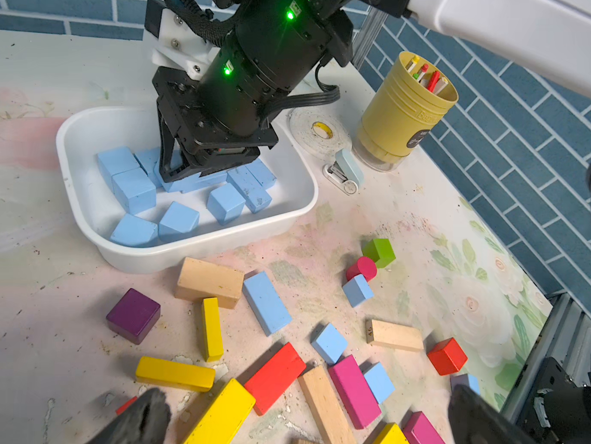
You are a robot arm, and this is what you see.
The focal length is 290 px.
need width of the purple cube at x=133, y=315
Use centimetres. Roughly is fine. Format: JSON
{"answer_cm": 3}
Let me know the depth of the tape roll at x=320, y=130. Use centimetres. Roughly is fine. Format: JSON
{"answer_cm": 52}
I'd like the distance from the camera to the white bin at x=189, y=253. Use centimetres. Roughly is fine. Format: JSON
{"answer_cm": 28}
Quick one: depth of the pale stapler-like gadget at x=345, y=168 (centimetres)? Roughly is fine. Format: JSON
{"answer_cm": 44}
